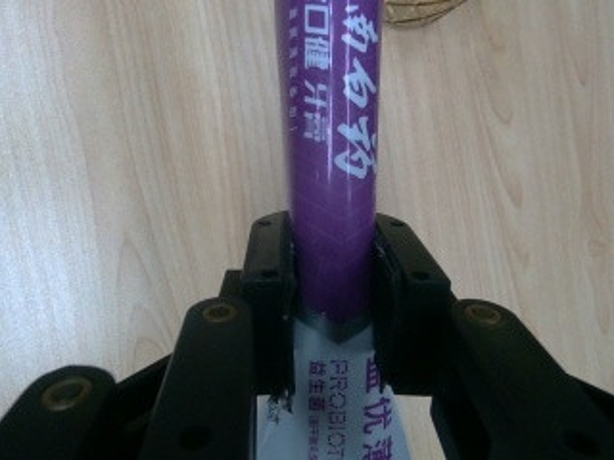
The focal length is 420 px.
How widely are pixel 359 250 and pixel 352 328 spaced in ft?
0.056

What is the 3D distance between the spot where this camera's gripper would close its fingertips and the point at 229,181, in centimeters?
10.3

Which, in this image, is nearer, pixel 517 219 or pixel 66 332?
pixel 66 332

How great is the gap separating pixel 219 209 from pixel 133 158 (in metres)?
0.046

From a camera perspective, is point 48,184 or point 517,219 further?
point 517,219

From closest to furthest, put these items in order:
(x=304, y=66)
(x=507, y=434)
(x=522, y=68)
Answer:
(x=507, y=434) → (x=304, y=66) → (x=522, y=68)

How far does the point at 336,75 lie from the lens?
0.078m

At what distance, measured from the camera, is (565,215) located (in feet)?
0.892

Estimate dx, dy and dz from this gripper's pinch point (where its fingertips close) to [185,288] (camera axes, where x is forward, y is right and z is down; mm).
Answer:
(85, -61, 22)

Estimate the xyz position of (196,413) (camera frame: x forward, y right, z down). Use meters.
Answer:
(0.051, -0.014, 0.023)

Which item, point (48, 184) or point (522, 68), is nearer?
point (48, 184)

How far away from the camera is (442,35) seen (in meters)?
0.238

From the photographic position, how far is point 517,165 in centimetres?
25.8

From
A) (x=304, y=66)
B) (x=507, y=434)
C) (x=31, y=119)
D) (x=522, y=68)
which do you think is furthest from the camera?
(x=522, y=68)

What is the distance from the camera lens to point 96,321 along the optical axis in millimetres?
185

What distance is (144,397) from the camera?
2.59 inches

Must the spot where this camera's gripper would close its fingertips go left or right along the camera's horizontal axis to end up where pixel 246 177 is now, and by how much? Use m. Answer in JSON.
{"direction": "left", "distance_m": 0.033}

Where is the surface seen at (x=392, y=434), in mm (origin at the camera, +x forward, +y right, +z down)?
(92, 19, 45)

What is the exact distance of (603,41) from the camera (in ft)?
0.907

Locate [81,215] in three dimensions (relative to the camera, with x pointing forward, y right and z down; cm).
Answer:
(18.1, -10.1, -0.6)

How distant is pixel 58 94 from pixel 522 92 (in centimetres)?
25.3

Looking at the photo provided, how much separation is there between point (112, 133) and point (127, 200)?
0.102 feet

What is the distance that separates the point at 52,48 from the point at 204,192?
9.0cm

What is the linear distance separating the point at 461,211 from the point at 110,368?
0.668ft

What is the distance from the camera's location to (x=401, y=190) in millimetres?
233

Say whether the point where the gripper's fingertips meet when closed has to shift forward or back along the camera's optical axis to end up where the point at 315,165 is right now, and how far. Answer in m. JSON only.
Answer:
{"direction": "back", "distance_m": 0.030}

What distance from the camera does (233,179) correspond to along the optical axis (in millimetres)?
203
